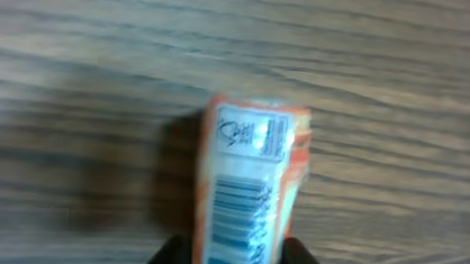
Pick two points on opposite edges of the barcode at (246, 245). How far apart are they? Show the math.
Actual size ≈ 1.2 cm
Endpoints: (210, 242), (267, 248)
Size in the image = sqrt((267 - 210)^2 + (248 - 242)^2) = 57 px
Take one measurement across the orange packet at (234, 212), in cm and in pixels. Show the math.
Actual size ≈ 2.1 cm
Endpoints: (196, 209), (290, 218)
Size in the image = sqrt((290 - 196)^2 + (218 - 209)^2) = 94 px
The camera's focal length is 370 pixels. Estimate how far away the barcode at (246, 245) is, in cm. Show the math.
Depth = focal length * actual size / size in the image = 370 * 1.2 / 57 = 7.8 cm
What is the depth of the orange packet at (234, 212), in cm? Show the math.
Depth = focal length * actual size / size in the image = 370 * 2.1 / 94 = 8.3 cm
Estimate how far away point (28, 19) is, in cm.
11.6
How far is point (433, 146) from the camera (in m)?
0.166
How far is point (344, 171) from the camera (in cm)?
15.2
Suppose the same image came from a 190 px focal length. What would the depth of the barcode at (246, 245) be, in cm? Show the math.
Depth = focal length * actual size / size in the image = 190 * 1.2 / 57 = 4.0 cm
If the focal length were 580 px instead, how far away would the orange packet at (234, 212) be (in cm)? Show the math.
Depth = focal length * actual size / size in the image = 580 * 2.1 / 94 = 13.0 cm
